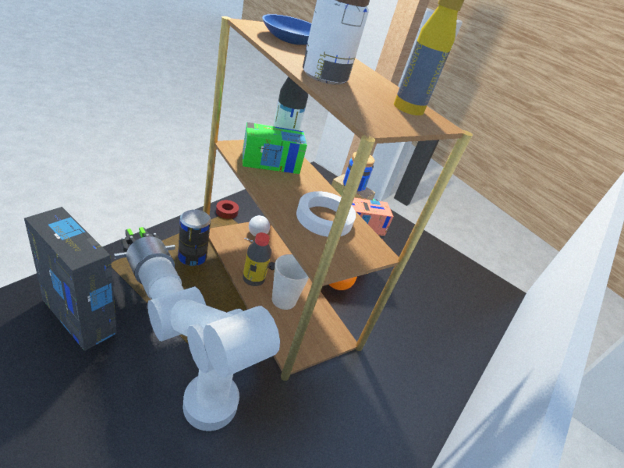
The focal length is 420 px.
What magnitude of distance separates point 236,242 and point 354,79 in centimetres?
54.7

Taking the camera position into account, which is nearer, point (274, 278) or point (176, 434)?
point (176, 434)

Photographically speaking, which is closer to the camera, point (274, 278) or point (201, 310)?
point (201, 310)

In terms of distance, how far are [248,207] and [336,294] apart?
14.99 inches

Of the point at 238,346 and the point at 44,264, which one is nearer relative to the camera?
the point at 238,346

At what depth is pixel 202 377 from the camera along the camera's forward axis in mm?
645

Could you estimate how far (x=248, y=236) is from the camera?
1092mm

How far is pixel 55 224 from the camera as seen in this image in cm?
69.6

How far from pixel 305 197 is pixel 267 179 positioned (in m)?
0.111

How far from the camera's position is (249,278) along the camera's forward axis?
0.949 metres

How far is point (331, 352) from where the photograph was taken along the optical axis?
2.857 ft

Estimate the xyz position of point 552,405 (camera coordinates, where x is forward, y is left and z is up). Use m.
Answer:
(0.377, -0.217, -0.154)

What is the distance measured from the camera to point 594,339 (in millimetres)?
2062

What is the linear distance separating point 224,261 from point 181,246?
0.109 m

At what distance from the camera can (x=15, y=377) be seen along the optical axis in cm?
69.2

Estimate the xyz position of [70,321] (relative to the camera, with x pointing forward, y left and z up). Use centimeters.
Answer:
(74.1, 42.8, -15.5)

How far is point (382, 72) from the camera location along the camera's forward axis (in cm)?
183.2
